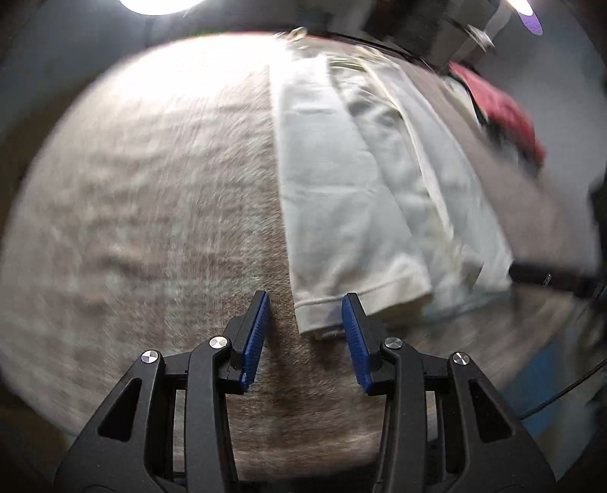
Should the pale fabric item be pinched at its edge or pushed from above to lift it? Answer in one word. Pinched
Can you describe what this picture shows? A dark two-fingered gripper with blue pads is held open near the edge of a pale folded garment lying on a brownish cloth, with a reddish item in the background.
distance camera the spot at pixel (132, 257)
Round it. About 5 inches.
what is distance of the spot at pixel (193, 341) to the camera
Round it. About 4 inches.
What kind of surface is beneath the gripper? A brownish, fabric-covered surface
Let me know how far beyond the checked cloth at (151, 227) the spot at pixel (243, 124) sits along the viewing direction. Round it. About 2 inches.
